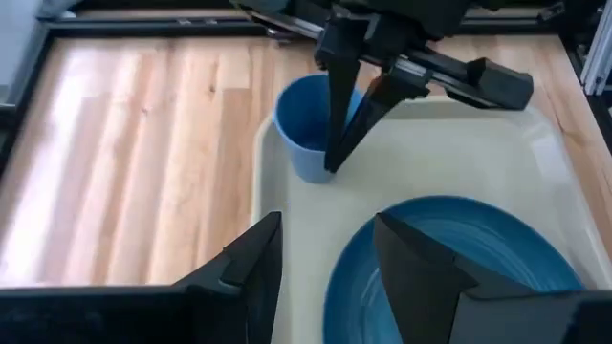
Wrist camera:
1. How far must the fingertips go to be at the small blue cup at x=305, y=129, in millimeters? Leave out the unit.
222
